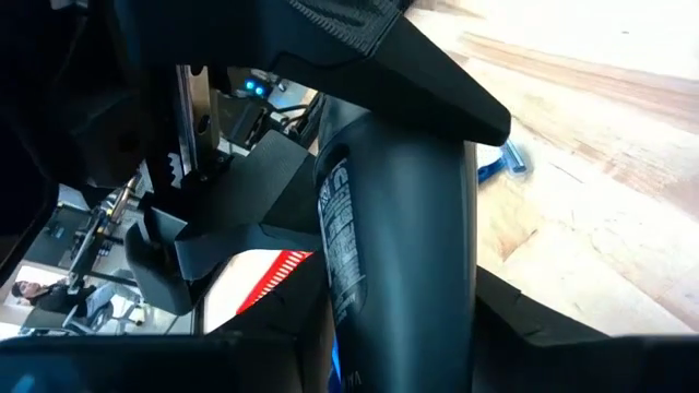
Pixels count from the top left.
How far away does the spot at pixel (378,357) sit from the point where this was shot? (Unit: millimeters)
62 millimeters
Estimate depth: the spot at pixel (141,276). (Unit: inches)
5.1 inches
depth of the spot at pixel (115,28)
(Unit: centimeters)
7.6 centimeters
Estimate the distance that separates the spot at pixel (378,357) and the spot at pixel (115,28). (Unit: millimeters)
87 millimeters
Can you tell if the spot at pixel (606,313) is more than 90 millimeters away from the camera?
Yes
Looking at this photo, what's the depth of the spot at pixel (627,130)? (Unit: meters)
0.235 meters
